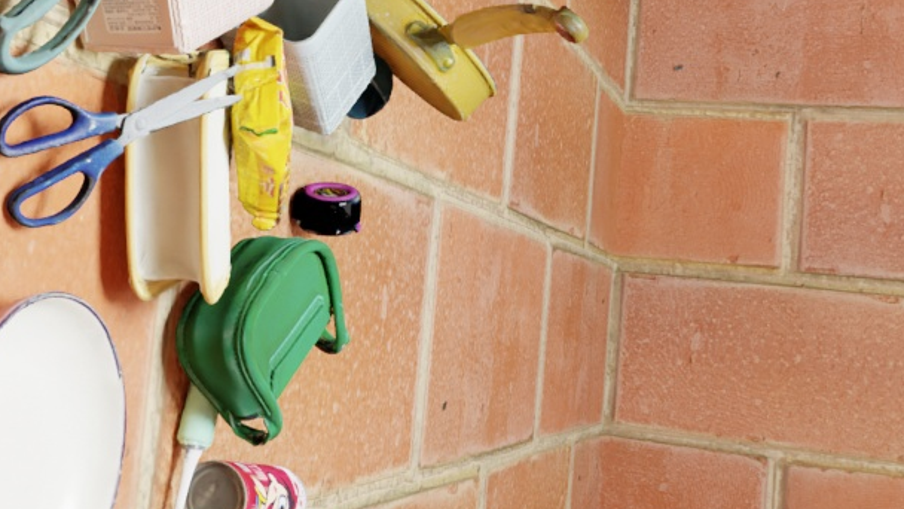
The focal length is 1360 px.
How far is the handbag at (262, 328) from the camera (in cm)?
98.6
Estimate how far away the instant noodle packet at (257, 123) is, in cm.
97.1
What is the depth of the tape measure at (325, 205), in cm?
117.2
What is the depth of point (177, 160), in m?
0.907
